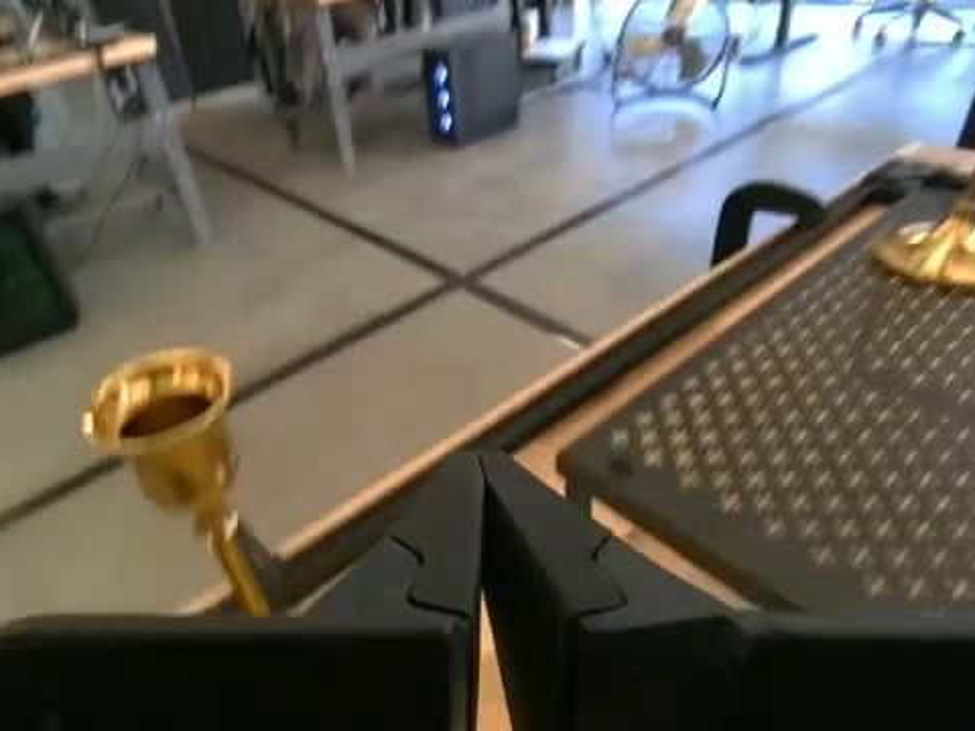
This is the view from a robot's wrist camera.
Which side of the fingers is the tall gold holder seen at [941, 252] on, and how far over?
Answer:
24.5 cm right.
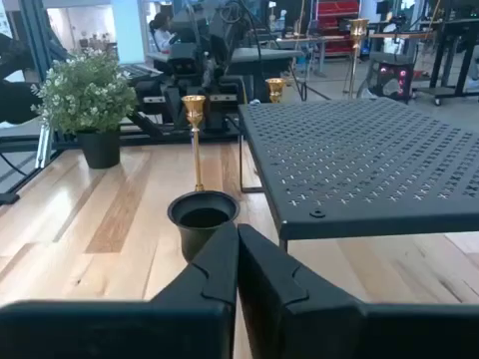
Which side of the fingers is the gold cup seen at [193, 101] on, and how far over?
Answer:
2.8 cm left.
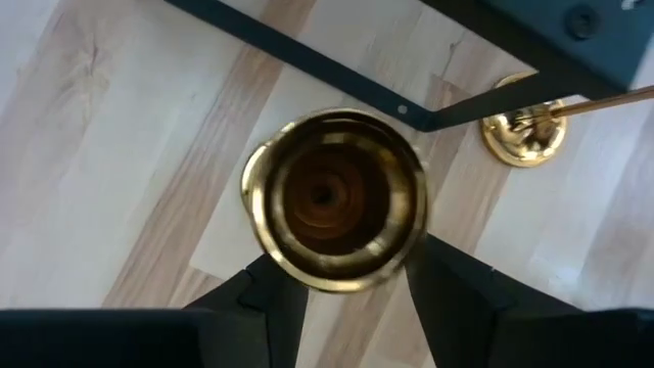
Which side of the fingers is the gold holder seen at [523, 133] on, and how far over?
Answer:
12.5 cm right.
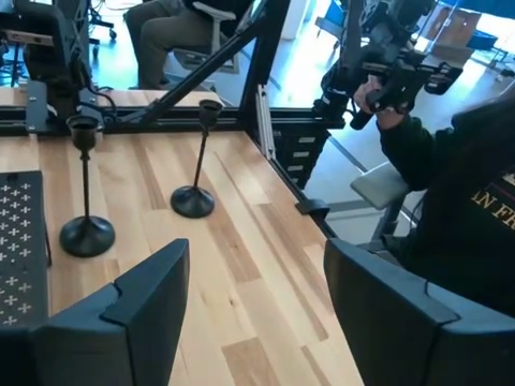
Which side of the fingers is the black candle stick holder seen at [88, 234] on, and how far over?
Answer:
19.4 cm left.
